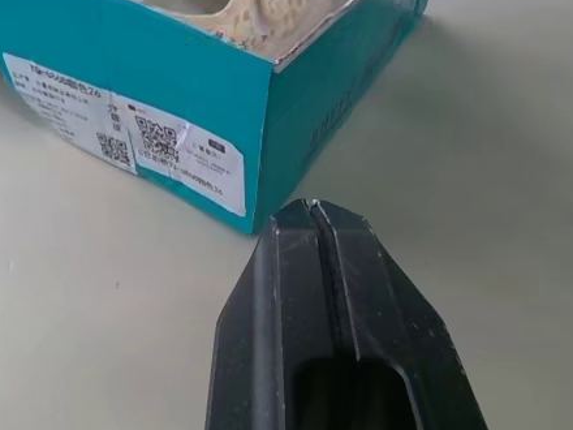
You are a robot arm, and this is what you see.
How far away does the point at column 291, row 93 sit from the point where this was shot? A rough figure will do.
0.16 m
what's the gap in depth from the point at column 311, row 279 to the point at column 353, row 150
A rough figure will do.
0.17 m
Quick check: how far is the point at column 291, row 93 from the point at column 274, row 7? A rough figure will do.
0.08 m
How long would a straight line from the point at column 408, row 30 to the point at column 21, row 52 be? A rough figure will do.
0.21 m
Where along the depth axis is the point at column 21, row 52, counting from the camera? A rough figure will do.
0.19 m
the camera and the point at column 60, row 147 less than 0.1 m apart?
no
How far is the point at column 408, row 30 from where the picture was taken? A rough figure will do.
0.30 m
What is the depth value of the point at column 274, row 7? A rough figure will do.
0.22 m
